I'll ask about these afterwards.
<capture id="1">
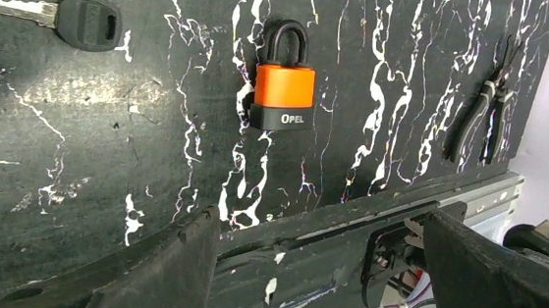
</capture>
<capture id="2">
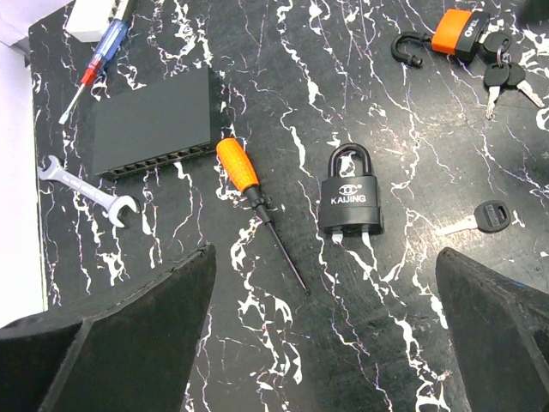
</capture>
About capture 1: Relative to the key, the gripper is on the right.
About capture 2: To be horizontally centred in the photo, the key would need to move left.
